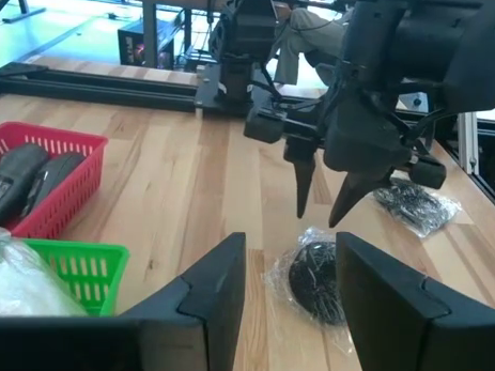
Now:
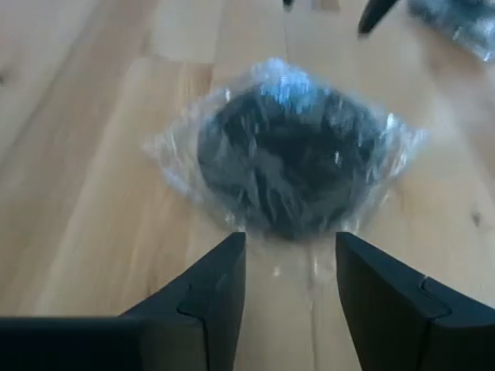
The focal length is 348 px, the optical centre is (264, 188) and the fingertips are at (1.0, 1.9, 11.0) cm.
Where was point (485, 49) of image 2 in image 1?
[421, 228]
